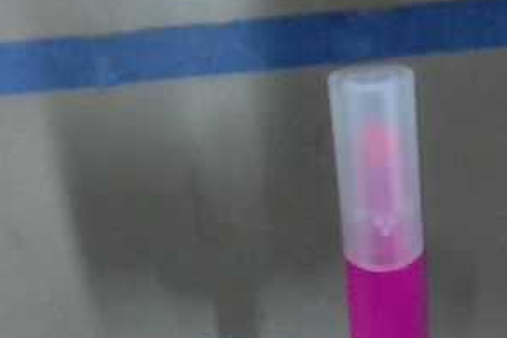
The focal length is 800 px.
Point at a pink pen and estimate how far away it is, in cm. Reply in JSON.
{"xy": [369, 97], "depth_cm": 14.8}
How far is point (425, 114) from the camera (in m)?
0.156
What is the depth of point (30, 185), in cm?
15.6
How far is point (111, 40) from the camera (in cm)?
15.0
